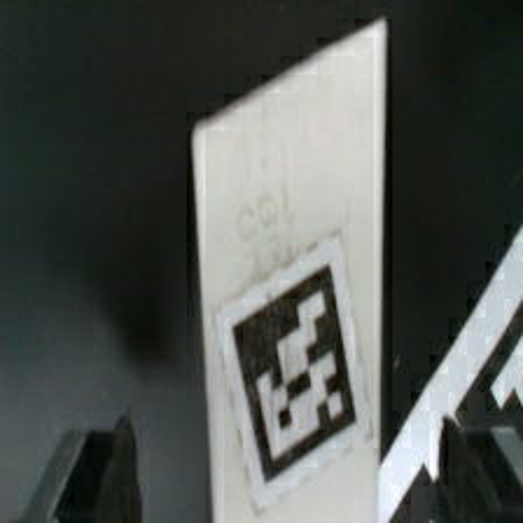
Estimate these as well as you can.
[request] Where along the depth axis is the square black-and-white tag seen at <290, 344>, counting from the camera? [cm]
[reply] Approximately 7.0 cm.
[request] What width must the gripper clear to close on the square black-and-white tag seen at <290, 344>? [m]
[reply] It measures about 0.025 m.
